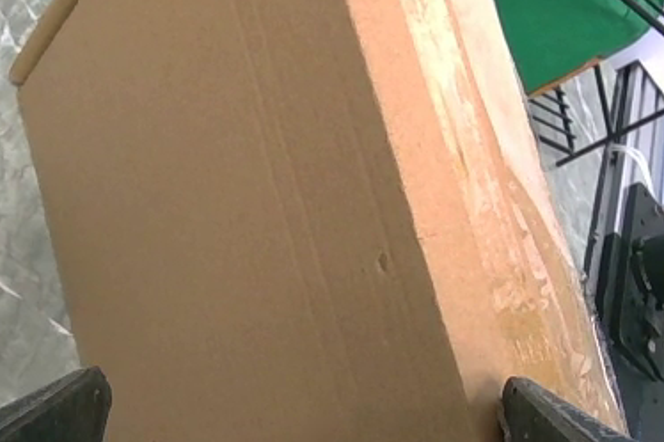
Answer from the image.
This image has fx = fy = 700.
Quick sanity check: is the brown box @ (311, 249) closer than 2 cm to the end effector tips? nope
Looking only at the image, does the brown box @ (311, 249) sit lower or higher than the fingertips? higher
